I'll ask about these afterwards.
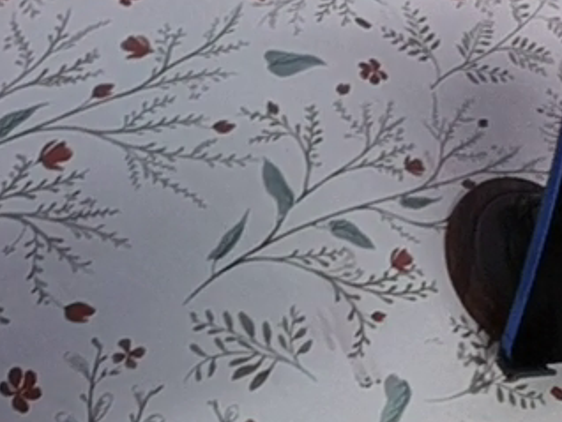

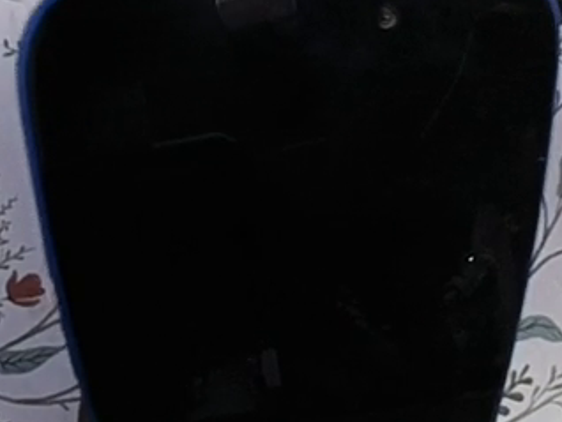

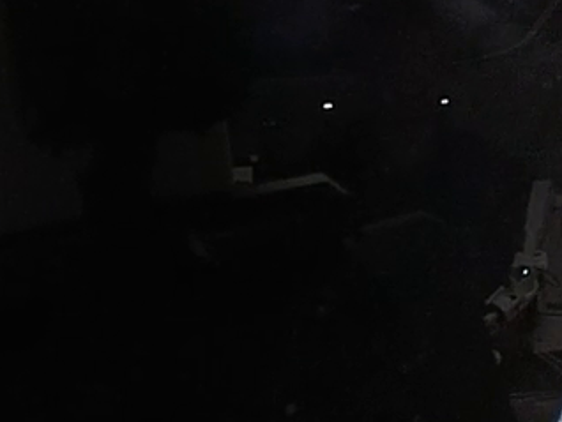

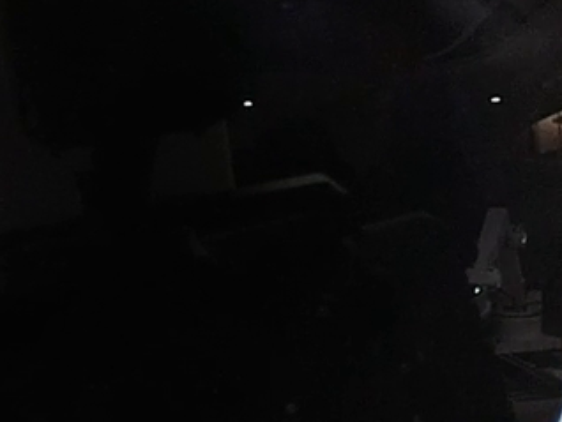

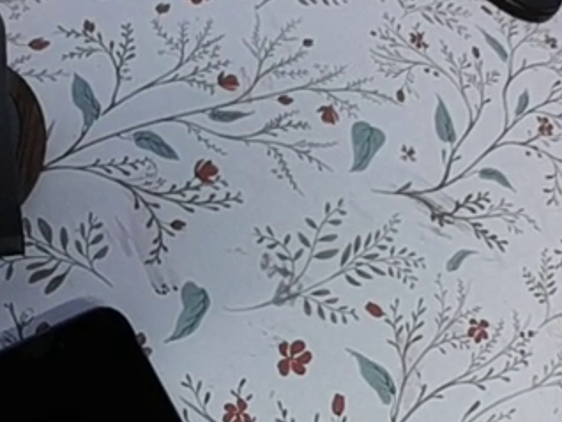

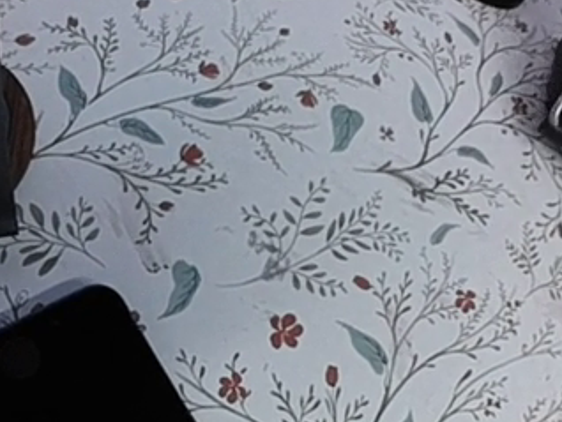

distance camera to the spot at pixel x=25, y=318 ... 21.6 centimetres
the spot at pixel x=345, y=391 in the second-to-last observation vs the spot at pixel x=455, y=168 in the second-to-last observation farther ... the spot at pixel x=455, y=168 in the second-to-last observation
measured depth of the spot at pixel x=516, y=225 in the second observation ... 8.5 centimetres
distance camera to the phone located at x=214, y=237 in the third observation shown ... 5.4 centimetres
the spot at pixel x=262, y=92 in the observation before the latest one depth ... 30.5 centimetres
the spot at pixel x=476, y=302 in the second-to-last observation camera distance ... 30.4 centimetres
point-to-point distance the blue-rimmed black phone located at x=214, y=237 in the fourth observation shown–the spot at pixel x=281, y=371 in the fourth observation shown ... 1.7 centimetres
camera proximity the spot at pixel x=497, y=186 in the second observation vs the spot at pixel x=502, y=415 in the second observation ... the spot at pixel x=497, y=186 in the second observation
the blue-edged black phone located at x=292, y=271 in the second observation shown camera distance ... 7.7 centimetres
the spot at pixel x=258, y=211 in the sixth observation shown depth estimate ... 28.5 centimetres
